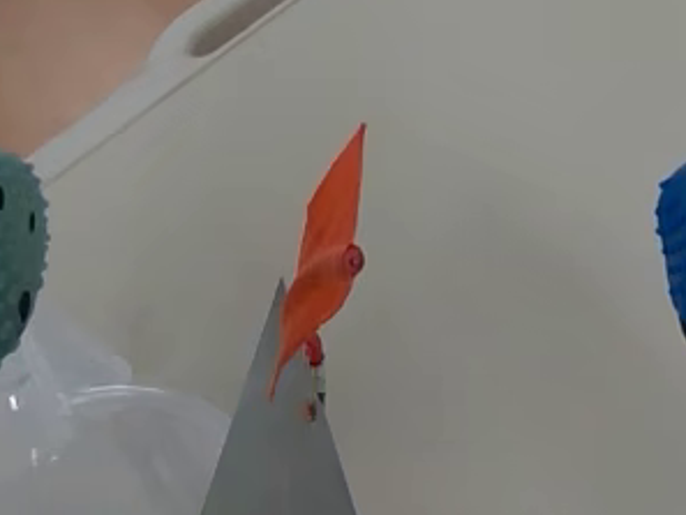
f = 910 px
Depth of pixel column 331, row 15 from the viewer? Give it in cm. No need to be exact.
34
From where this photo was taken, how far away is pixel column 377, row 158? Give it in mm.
307
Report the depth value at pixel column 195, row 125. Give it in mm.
337
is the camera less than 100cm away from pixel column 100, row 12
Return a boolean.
true
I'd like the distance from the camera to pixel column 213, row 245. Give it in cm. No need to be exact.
31
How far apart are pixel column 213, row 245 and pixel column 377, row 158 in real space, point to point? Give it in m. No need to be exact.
0.06
